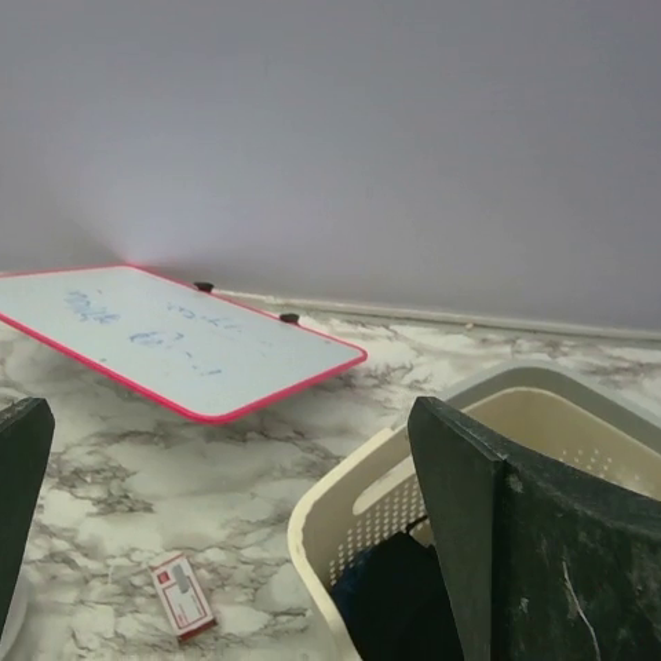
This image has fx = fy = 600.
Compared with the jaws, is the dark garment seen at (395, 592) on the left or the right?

Right

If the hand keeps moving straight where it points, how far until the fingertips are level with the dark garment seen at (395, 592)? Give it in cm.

~4.7cm

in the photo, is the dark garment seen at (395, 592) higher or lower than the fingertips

Lower

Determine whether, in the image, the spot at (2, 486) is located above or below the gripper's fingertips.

Below

